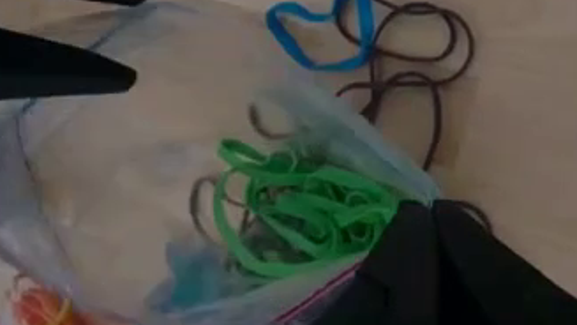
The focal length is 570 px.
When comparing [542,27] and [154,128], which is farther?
[154,128]

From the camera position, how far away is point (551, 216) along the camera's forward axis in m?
0.223

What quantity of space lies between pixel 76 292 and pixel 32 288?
4.0cm

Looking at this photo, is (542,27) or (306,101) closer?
(542,27)

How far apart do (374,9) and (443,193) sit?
0.088 meters

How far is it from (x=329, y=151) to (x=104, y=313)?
206 millimetres

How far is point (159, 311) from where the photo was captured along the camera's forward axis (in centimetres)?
36.2

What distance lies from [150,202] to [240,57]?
0.111 metres

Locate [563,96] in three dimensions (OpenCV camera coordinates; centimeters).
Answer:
(10.9, -2.6, 21.1)

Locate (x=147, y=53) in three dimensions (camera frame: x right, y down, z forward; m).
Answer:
(-0.078, -0.062, 0.337)

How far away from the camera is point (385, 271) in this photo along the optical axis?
0.075 meters

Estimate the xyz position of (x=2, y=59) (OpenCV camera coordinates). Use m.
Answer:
(-0.064, -0.024, 0.142)

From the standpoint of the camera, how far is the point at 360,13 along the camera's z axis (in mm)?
255

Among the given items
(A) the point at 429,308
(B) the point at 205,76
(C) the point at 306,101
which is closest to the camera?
(A) the point at 429,308

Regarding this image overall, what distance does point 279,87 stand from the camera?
0.291 metres

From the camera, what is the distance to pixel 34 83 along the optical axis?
15.2cm

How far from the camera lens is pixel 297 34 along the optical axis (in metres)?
0.280

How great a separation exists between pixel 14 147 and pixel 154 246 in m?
0.130

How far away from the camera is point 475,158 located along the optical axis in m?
0.238

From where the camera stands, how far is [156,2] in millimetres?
331

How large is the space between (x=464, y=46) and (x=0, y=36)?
0.548 feet

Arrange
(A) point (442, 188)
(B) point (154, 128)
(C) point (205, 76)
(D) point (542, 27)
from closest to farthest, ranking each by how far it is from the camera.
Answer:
(D) point (542, 27)
(A) point (442, 188)
(C) point (205, 76)
(B) point (154, 128)

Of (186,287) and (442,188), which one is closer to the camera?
(442,188)
